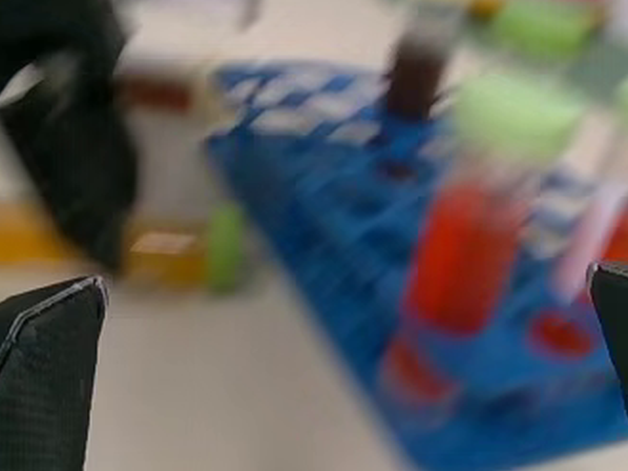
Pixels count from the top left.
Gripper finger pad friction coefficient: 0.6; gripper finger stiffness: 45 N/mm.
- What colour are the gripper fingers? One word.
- Black
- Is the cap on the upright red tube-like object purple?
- No, the top of the red tube-like object is light green.
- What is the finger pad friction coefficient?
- It is 0.6.
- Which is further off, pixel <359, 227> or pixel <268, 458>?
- Pixel <359, 227>.
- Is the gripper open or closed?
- The gripper is open, with its two fingers far apart.
